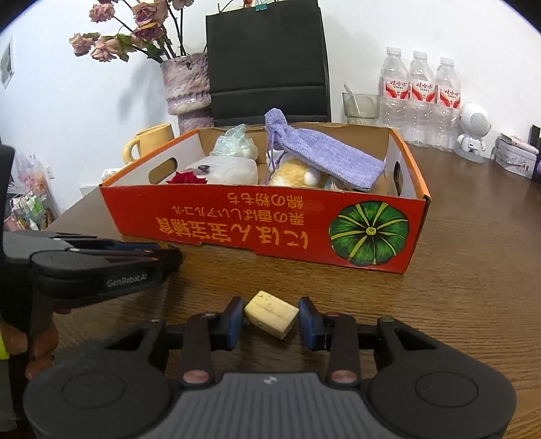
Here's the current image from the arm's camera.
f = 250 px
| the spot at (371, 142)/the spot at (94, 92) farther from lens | The spot at (94, 92) |
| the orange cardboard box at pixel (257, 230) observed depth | 0.206 metres |
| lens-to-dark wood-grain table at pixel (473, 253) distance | 0.194 metres |
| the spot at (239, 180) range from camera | 0.305 metres |
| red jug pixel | Can't see any red jug |
